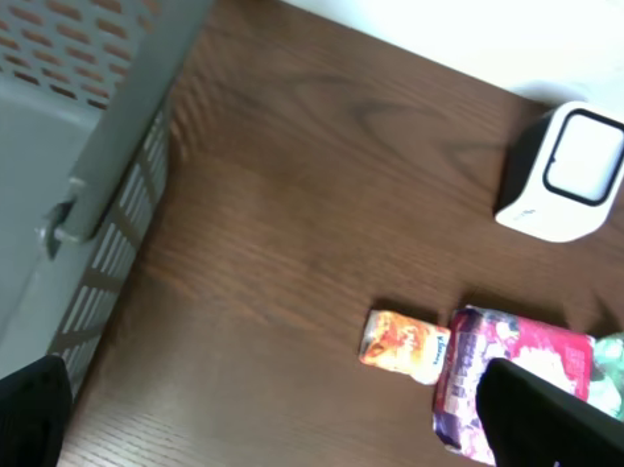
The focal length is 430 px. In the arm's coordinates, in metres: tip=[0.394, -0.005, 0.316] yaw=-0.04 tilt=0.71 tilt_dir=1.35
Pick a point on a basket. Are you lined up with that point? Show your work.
Basket: pixel (8, 83)
Spot straight below the gripper: (217, 344)
Offset right in the picture ~ -0.206 m
Offset up in the picture ~ 0.236 m
Picture right, in the arm's axes = (cos(yaw), sin(yaw)) = (cos(-0.04), sin(-0.04)) = (0.999, -0.040)
Picture up, in the arm's axes = (-sin(yaw), cos(yaw)) = (0.040, 0.999)
Move = offset right * picture right + offset up * picture up = -0.206 * (0.999, -0.040) + 0.236 * (0.040, 0.999) = (-0.196, 0.244) m
New position = tip + move = (0.394, -0.005) + (-0.196, 0.244) = (0.198, 0.239) m
Length of the move = sqrt((-0.196)**2 + 0.244**2) = 0.313 m
Lined up (within 0.02 m)? 0.313 >= 0.02, so no
